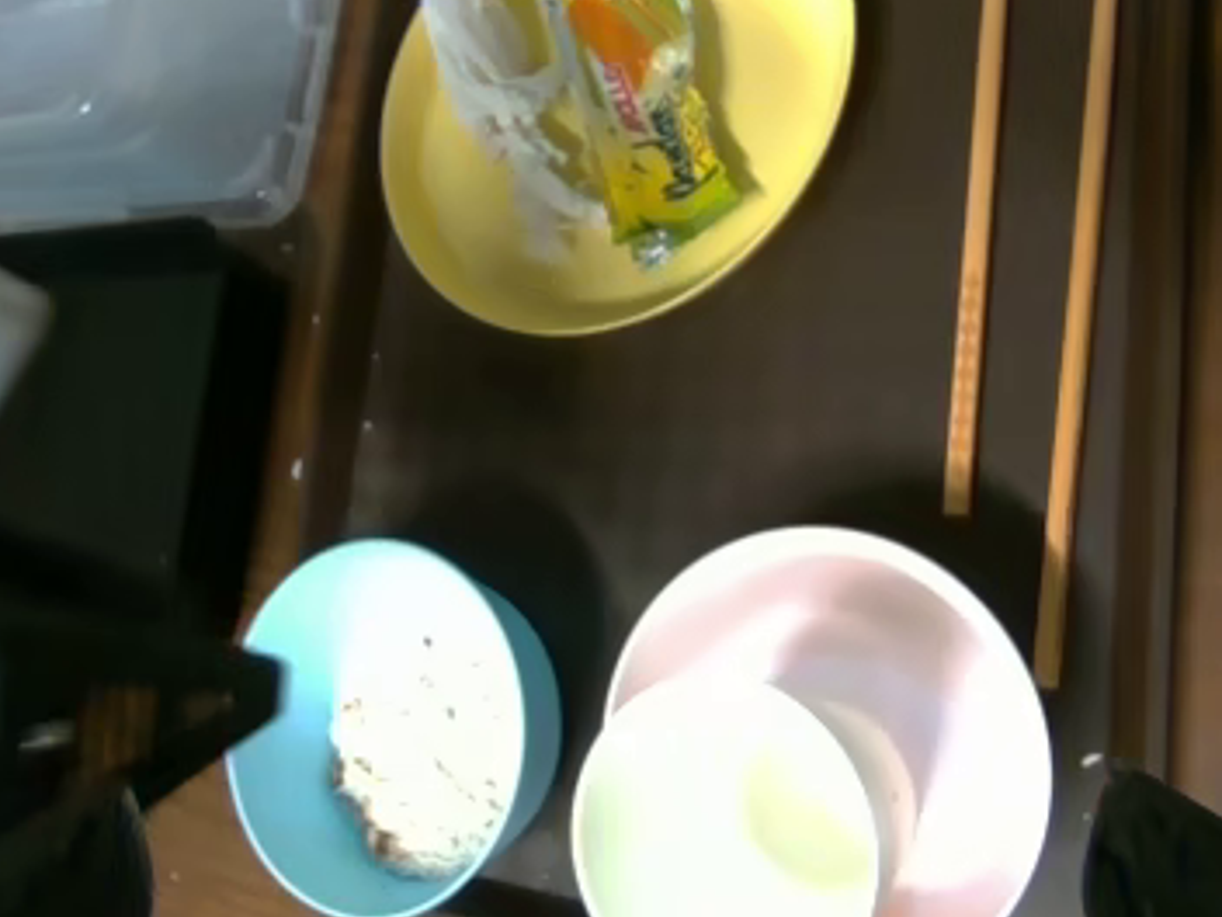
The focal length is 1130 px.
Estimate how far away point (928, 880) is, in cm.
29.3
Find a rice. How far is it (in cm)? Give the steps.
Pixel: (432, 696)
Edge pixels: (425, 633), (425, 877)
Span in pixels = 877 − 633 = 244 px
Physical span ≈ 8.1 cm
Distance = focal length × physical span / span in pixels = 1130 × 8.1 / 244 = 37.5 cm
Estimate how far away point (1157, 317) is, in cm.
31.1
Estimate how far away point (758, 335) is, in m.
0.369
